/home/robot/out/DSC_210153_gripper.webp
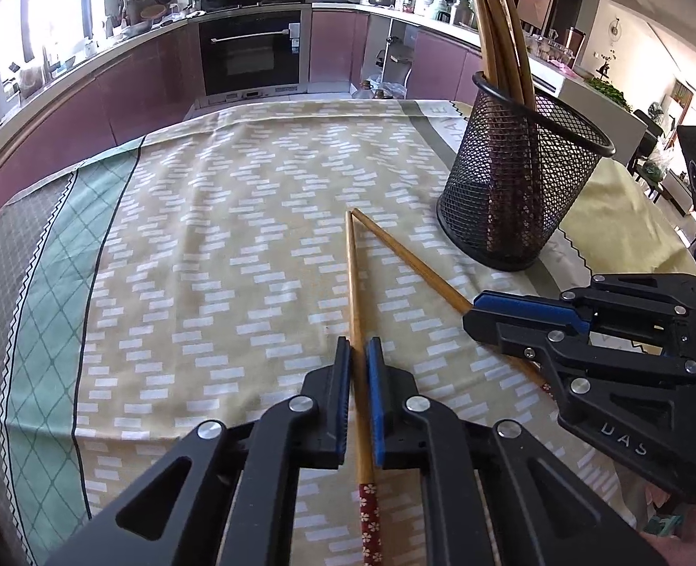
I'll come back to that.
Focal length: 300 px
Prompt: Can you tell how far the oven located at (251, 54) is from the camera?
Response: 161.9cm

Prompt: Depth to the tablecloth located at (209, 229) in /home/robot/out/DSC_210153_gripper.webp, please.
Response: 16.6cm

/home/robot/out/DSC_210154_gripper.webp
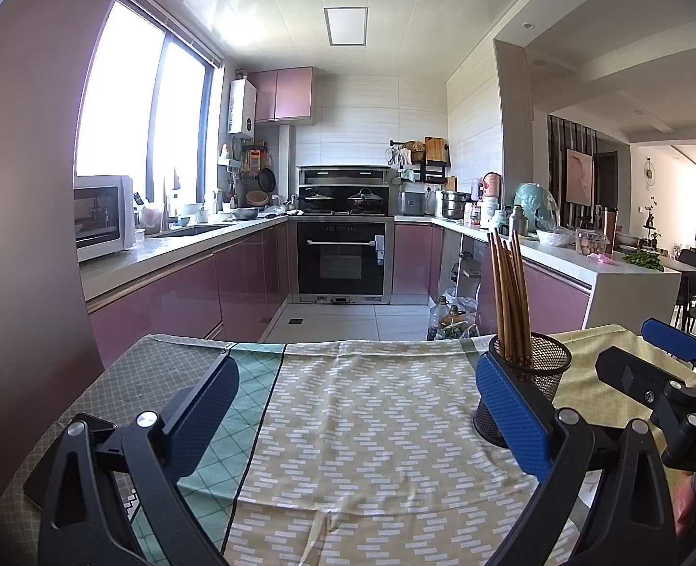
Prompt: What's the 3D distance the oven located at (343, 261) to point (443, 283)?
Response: 87.1cm

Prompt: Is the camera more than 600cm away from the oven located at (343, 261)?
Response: no

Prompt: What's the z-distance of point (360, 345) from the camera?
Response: 44.0cm

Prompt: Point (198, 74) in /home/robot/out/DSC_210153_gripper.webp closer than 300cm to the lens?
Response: yes

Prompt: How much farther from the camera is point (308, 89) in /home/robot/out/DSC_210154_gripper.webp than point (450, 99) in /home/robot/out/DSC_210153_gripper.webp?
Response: 149.5cm

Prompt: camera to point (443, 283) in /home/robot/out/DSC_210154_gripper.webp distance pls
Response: 222.0cm

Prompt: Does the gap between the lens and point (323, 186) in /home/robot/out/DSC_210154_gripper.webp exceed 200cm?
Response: yes

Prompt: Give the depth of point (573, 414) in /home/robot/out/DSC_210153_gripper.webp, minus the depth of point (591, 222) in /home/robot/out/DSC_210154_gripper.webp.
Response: -266.7cm

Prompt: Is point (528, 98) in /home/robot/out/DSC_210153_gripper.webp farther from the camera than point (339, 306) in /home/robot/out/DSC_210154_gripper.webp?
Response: no

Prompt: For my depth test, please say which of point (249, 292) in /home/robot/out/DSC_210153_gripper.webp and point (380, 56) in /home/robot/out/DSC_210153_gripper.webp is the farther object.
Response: point (380, 56) in /home/robot/out/DSC_210153_gripper.webp

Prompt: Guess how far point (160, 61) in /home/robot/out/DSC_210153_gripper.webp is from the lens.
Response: 104.6cm

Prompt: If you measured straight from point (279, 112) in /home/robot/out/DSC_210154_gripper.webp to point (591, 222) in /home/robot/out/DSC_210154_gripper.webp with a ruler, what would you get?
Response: 385.9cm

